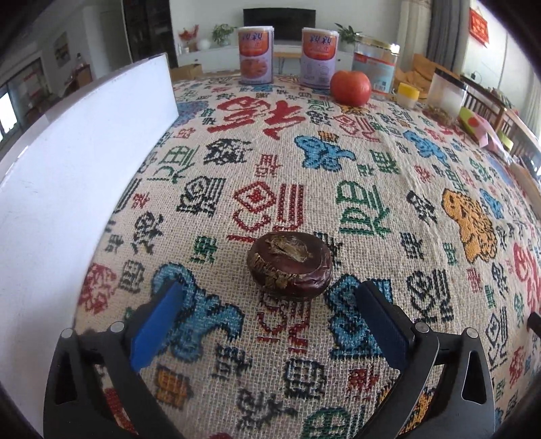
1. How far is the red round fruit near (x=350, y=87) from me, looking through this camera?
Close to 243 millimetres.
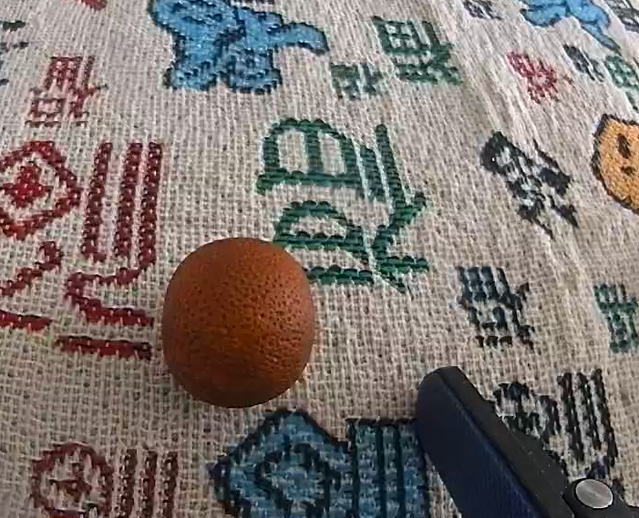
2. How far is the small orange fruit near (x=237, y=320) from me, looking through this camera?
Close to 95 millimetres.
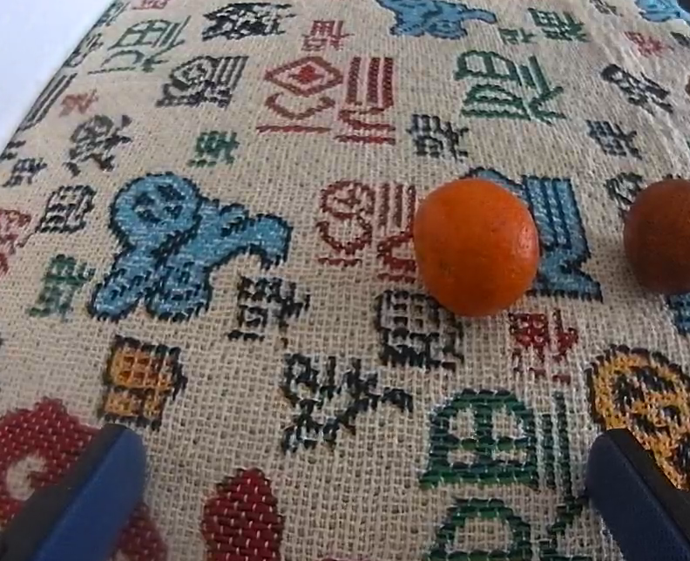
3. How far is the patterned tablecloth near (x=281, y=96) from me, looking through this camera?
Close to 198 millimetres.
